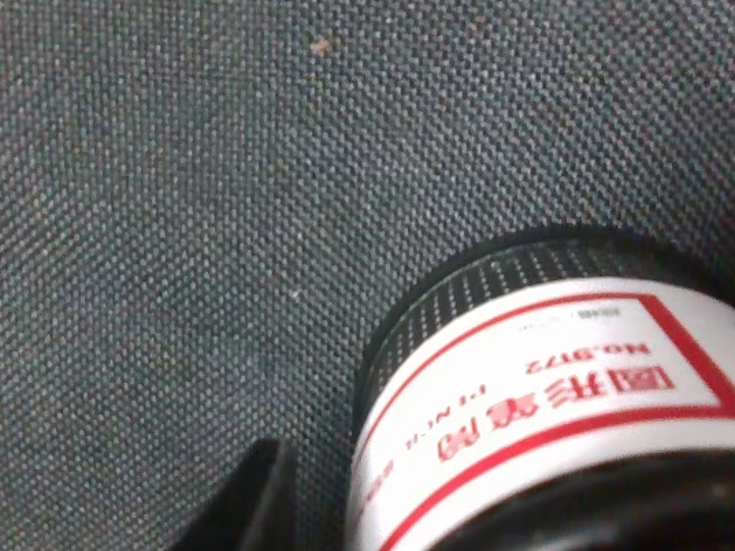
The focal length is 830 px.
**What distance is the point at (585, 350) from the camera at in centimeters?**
10.5 cm

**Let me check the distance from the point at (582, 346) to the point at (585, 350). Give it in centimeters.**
0.1 cm

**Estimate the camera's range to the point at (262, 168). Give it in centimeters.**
15.3 cm

